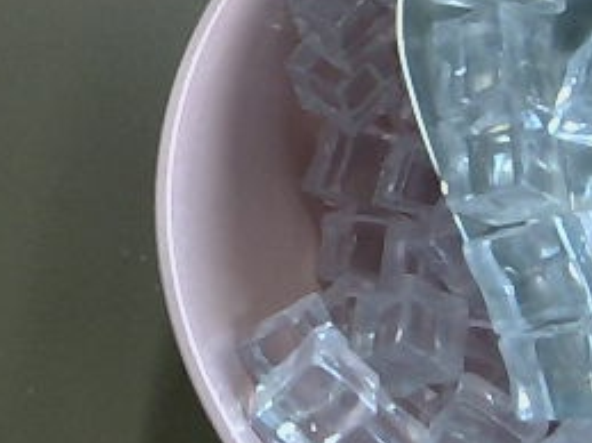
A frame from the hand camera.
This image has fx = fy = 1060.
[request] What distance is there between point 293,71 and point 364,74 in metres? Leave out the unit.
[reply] 0.020
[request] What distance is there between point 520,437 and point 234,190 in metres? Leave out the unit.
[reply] 0.092
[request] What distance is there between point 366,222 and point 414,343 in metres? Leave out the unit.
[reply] 0.048
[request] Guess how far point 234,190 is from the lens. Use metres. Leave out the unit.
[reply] 0.279
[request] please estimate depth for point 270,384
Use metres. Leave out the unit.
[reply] 0.255
